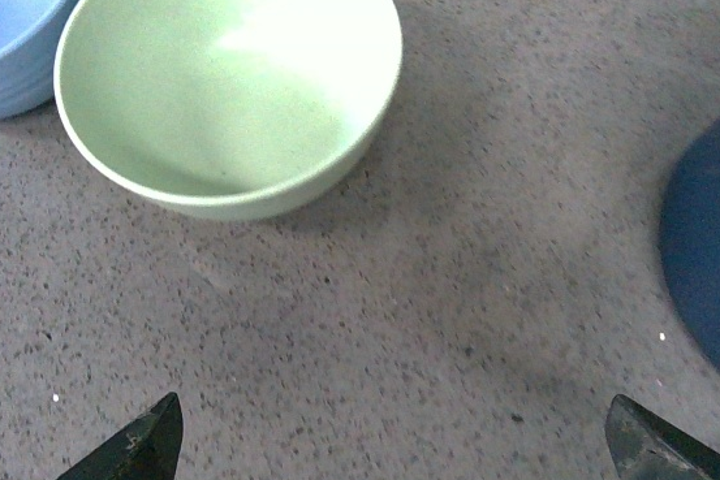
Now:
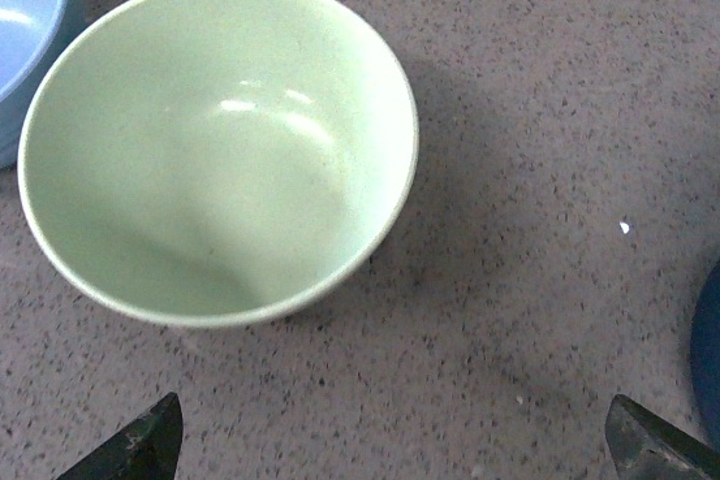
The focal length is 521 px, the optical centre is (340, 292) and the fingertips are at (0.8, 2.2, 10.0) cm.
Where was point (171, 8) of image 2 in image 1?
out of view
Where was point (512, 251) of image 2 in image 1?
[494, 161]
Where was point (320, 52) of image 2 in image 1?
out of view
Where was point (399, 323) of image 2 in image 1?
[394, 226]
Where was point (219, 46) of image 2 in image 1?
out of view
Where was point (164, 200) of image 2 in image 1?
[180, 131]
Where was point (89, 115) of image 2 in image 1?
[112, 49]
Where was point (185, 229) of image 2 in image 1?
[200, 155]
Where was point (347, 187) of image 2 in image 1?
[341, 111]
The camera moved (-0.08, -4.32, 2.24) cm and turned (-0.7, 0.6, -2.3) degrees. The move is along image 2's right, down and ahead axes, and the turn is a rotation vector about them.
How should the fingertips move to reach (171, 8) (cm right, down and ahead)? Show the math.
Match in image 1: out of view, so can't triangulate
Depth ≈ 19.2 cm
Right of the camera ≈ -6.3 cm
Down from the camera ≈ -10.6 cm
Offset = (right, down, depth) - fingertips = (-6.3, -10.6, 19.2) - (0.8, 2.2, 10.0) = (-7.1, -12.8, 9.2) cm
If I closed now, would that point be between the fingertips? no
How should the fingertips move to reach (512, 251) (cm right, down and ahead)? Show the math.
Match in image 1: (494, 161)
Lens distortion: small
Corrected for the turn = (494, 161) rotated by (0.7, -0.6, 2.3) degrees = (494, 161)
Parallax in y = 161 - 251 = -90 px
Pixels from centre = 161 - 292 = -131 px
Depth = (focal length · move down - pixels from centre · move ahead) / parallax = (521 · (-4.32) - (-131) · 2.24) / (-90) = (-2250.72 - (-293.44)) / (-90) = -1957.28 / (-90) = 21.7 cm
Right of the camera = (x - centre x) · depth / focal length = (512 - 340) · 21.7 / 521 = 7.2 cm
Down from the camera = (y - centre y) · depth / focal length = (251 - 292) · 21.7 / 521 = -1.7 cm
Offset = (right, down, depth) - fingertips = (7.2, -1.7, 21.7) - (0.8, 2.2, 10.0) = (6.4, -3.9, 11.7) cm
If I closed now, would that point be between the fingertips? no
